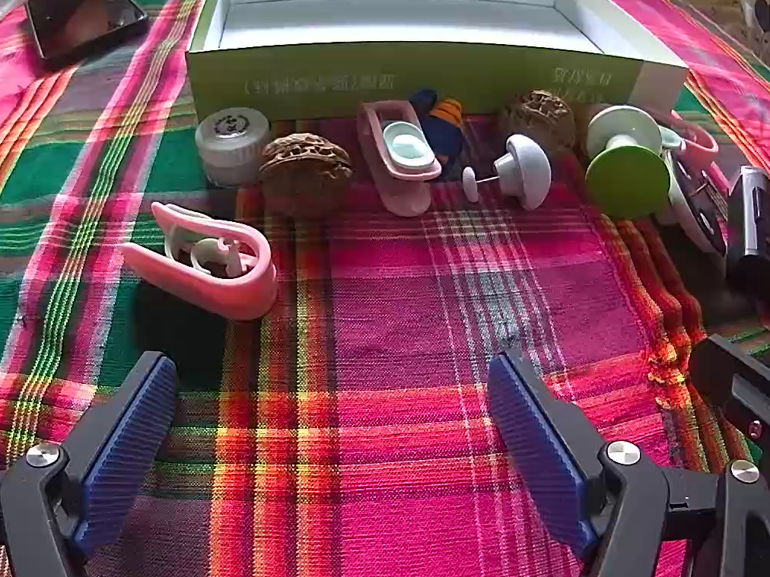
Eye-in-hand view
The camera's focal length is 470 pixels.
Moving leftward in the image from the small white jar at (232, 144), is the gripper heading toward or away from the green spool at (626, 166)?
Away from.
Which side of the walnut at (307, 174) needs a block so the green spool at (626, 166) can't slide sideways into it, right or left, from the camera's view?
Right.
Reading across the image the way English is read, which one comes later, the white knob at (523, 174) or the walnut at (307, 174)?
The white knob.
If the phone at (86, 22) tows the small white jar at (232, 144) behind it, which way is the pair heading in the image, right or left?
Left.
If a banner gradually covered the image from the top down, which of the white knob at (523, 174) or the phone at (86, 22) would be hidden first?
The phone.
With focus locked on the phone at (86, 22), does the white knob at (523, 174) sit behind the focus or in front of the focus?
In front of the focus.
